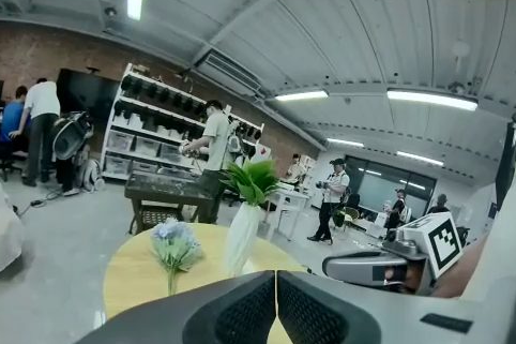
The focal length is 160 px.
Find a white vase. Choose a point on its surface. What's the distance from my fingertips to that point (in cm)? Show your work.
Where the fingertips would meet: pixel (284, 266), depth ≈ 11.0 cm
White vase: pixel (242, 233), depth ≈ 37.8 cm
Ahead = object depth - fingertip depth = 37.8 - 11.0 = 26.8 cm
Right of the fingertips ≈ -8.1 cm
Down from the fingertips ≈ 4.5 cm
Distance = √(ahead² + right² + down²) = √(26.8² + (-8.1)² + 4.5²) = 28.4 cm
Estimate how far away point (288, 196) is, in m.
2.162
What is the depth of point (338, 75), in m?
2.236
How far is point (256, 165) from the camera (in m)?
0.358
